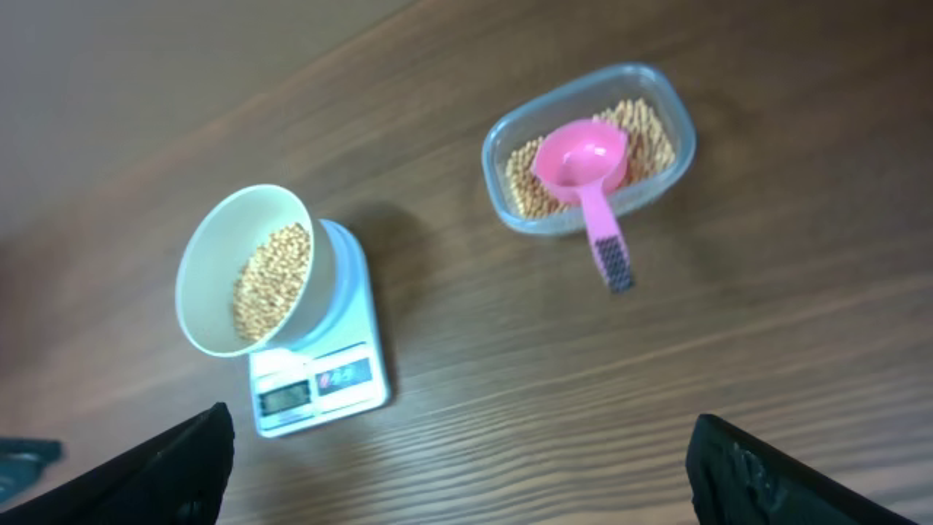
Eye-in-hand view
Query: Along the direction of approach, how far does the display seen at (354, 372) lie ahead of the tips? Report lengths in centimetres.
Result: Around 30 centimetres
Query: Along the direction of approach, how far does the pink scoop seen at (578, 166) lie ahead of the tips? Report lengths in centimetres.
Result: Around 34 centimetres
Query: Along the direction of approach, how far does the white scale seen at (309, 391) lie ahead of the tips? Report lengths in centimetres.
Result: Around 30 centimetres
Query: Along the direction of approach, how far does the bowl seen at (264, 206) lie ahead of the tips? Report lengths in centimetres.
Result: Around 39 centimetres
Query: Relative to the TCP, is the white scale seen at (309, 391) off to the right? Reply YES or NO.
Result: NO
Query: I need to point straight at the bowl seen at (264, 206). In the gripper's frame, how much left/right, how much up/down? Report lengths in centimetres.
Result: Left 21 centimetres, then down 8 centimetres
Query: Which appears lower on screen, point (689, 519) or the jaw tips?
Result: Point (689, 519)
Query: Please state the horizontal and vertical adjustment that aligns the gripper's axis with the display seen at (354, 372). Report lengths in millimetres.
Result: Left 105 millimetres, then down 214 millimetres
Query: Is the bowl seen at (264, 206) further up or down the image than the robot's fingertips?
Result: Up
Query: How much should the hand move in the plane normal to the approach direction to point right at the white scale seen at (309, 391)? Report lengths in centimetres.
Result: Left 15 centimetres, then down 24 centimetres
